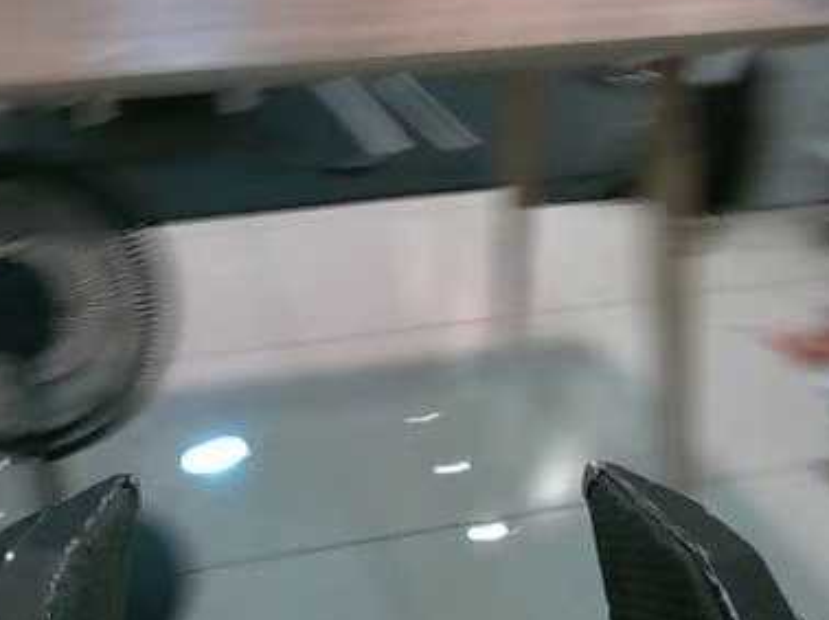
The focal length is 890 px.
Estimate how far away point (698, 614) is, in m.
0.08
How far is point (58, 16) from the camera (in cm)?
86.0
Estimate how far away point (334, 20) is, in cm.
83.3
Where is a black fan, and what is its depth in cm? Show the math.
Position in the image: (20, 270)
Edges: (2, 156), (49, 461)
Size in the image = √((49 - 2)² + (461 - 156)²) = 309 px
Actual size ≈ 29.5 cm
Depth = focal length · actual size / size in the image = 890 · 29.5 / 309 = 85.0 cm
